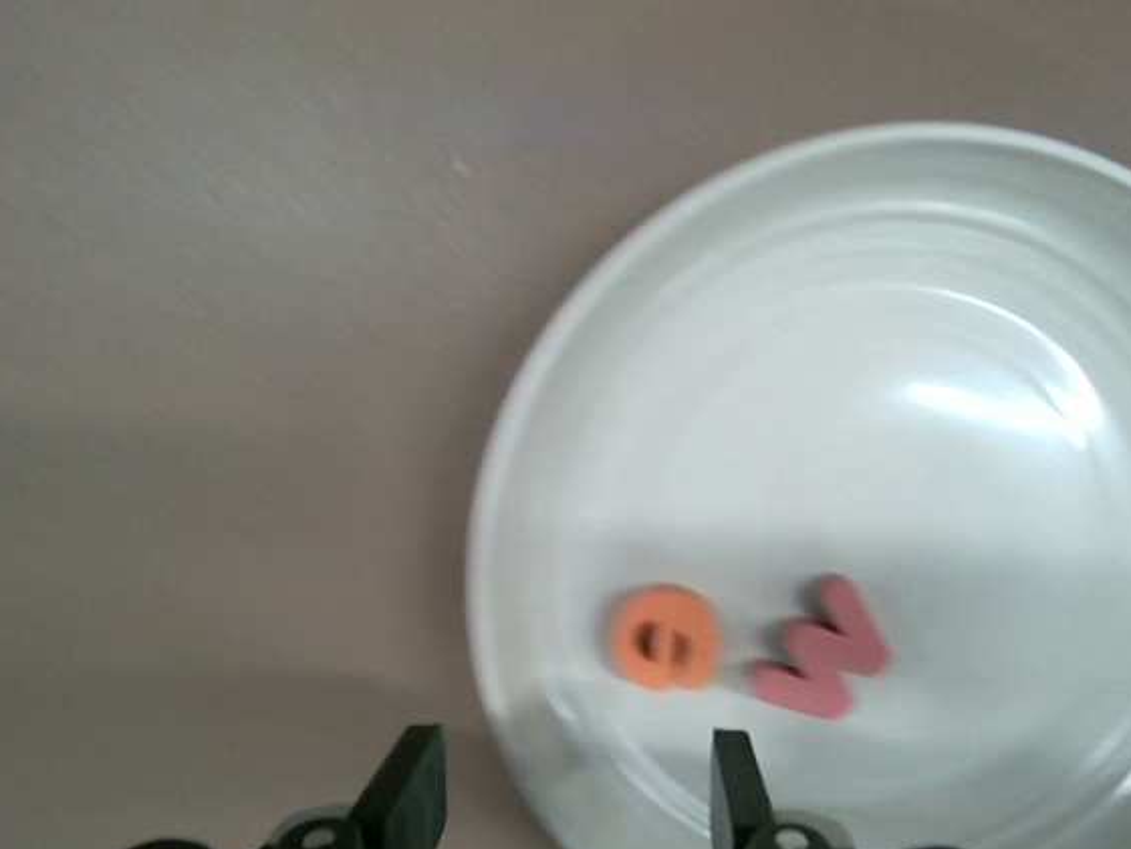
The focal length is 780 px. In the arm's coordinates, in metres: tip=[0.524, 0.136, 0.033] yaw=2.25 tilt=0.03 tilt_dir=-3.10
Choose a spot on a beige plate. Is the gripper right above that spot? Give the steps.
Beige plate: at (1031, 265)
Where the gripper would land: (584, 727)
Gap right in the picture ≈ 0.105 m
Gap up in the picture ≈ 0.108 m
Picture right, in the arm's axes = (cos(yaw), sin(yaw)) = (cos(2.25), sin(2.25)) = (-0.628, 0.778)
Picture up, in the arm's axes = (-sin(yaw), cos(yaw)) = (-0.778, -0.628)
Move = gap right × picture right + gap up × picture up = 0.105 × (-0.628, 0.778) + 0.108 × (-0.778, -0.628) = (-0.150, 0.014) m
Target = tip + move = (0.524, 0.136) + (-0.150, 0.014) = (0.374, 0.150) m
Distance to move = √((-0.150)² + 0.014²) = 0.151 m
Lined up (within 0.02 m)? 0.151 ≥ 0.02, so no
